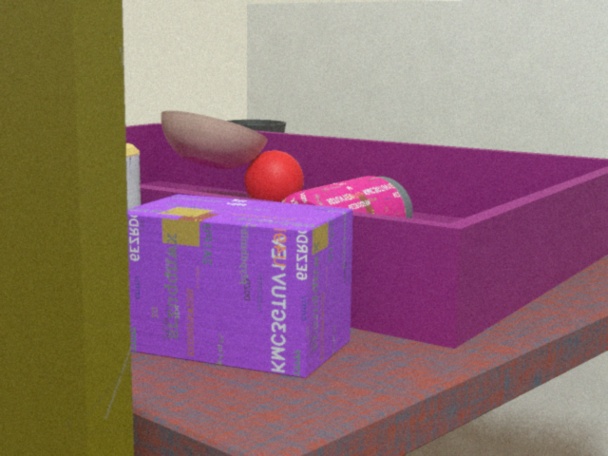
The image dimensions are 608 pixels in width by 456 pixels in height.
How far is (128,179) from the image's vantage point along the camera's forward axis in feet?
2.159

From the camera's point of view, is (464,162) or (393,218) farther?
(464,162)

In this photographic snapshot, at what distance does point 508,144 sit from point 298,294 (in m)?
0.924

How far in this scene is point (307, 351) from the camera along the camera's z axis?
0.537 m

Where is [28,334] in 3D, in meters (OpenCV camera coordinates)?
(-0.101, 0.039, 0.357)

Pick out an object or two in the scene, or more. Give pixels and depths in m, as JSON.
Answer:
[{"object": "bowl", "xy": [211, 140], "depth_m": 0.971}]

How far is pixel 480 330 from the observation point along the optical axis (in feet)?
2.048

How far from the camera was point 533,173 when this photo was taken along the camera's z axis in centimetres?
95.2

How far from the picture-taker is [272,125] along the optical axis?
1190 millimetres

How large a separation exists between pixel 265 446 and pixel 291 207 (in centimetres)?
18.1

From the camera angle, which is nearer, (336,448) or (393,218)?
(336,448)

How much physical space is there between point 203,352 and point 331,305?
0.079 metres

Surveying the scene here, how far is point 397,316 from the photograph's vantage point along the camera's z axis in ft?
2.007

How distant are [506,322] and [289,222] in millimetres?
192

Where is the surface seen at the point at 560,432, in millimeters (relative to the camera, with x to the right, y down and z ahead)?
(371, 296, 1400)

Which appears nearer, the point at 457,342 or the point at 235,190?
the point at 457,342

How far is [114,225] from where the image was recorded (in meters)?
0.335

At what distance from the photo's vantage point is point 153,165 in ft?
3.986
